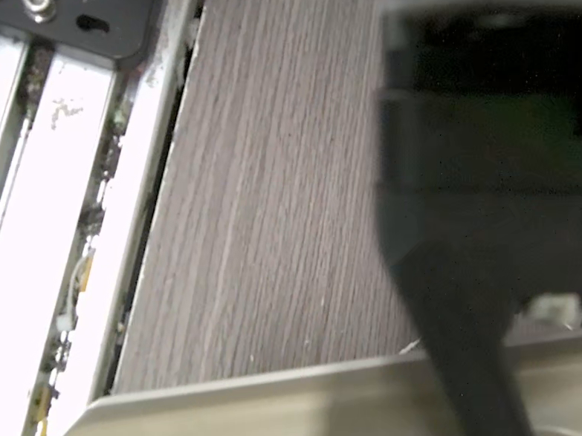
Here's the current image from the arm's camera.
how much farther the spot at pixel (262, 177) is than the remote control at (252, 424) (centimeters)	13.6
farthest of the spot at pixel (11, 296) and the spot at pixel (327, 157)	spot at pixel (327, 157)
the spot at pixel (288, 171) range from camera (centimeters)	22.9
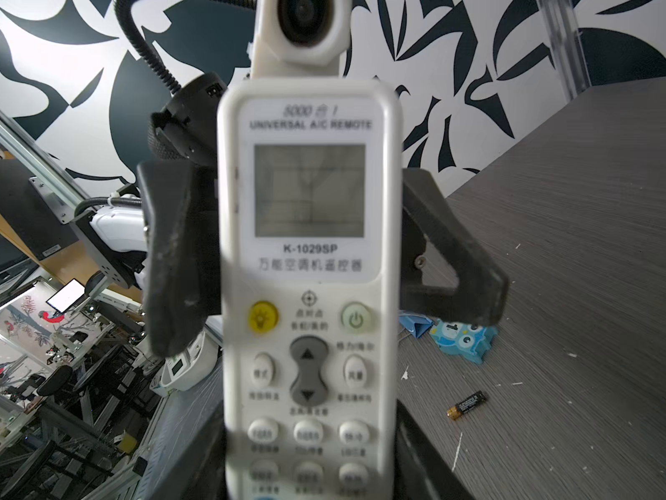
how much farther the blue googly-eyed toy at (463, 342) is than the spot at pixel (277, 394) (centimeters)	28.5
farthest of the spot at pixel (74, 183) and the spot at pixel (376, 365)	spot at pixel (74, 183)
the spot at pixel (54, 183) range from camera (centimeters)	55.0
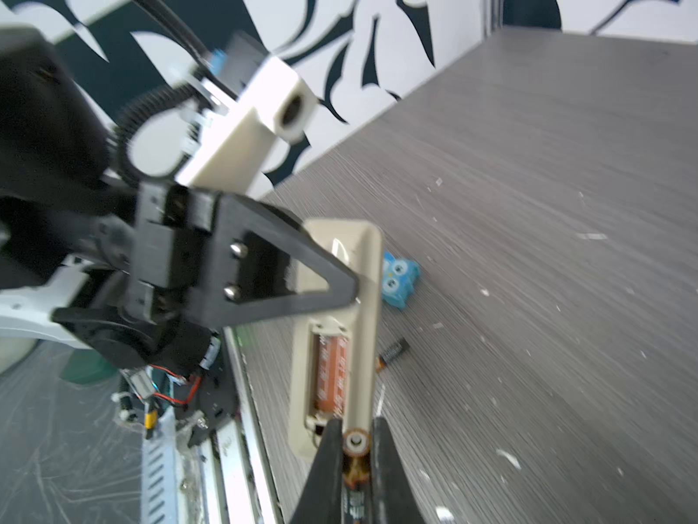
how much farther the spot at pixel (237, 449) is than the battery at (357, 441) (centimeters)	20.8
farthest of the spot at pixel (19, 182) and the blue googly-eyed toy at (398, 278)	blue googly-eyed toy at (398, 278)
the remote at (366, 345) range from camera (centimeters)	15.9
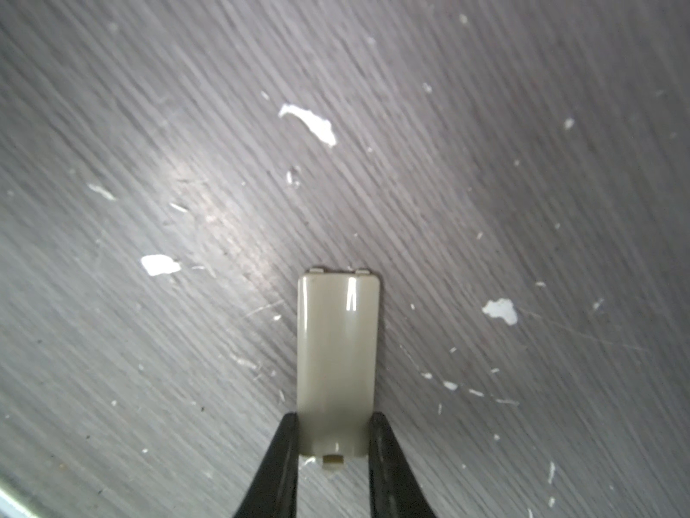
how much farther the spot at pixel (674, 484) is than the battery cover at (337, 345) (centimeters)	2.2
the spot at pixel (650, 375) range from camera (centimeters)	9.5
